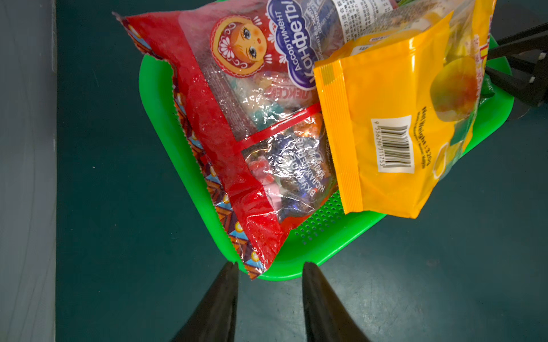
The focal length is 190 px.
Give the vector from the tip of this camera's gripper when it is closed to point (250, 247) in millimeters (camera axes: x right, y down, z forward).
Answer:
(-18, 13, 66)

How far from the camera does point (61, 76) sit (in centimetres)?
27.5

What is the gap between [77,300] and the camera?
0.785 feet

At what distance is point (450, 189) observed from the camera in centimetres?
29.7

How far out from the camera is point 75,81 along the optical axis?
276mm

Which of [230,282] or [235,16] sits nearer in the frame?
[230,282]

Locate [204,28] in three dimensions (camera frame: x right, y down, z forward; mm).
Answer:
(-47, -92, 135)

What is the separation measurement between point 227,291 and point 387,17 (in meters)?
0.211

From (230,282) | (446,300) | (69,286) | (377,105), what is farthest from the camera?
(446,300)

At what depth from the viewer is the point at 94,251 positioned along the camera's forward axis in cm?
24.8

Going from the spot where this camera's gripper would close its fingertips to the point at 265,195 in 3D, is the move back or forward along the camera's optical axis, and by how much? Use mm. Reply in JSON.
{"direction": "forward", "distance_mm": 68}

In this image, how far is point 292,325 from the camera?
0.254 metres

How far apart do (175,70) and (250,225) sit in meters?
0.124

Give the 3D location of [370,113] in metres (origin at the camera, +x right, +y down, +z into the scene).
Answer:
(0.069, -0.036, 0.134)

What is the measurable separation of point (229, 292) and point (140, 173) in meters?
0.250

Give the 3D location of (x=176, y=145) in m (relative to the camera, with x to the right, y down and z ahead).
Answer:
(-0.088, -0.019, 0.178)

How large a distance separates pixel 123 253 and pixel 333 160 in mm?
284

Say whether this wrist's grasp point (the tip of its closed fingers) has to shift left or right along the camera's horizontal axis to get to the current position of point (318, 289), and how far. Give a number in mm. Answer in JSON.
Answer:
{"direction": "right", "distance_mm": 18}

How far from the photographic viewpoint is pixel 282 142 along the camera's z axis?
0.522 ft

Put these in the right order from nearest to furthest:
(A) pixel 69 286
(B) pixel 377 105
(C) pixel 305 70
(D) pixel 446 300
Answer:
1. (B) pixel 377 105
2. (C) pixel 305 70
3. (A) pixel 69 286
4. (D) pixel 446 300

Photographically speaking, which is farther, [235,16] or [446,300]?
[446,300]

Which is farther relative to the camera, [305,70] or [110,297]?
[110,297]

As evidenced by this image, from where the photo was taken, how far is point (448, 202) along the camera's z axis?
294 mm

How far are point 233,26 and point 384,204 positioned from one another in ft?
0.590

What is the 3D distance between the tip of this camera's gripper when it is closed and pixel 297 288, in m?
0.198

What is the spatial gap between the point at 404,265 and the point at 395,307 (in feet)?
0.180

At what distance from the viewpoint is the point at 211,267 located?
0.256m
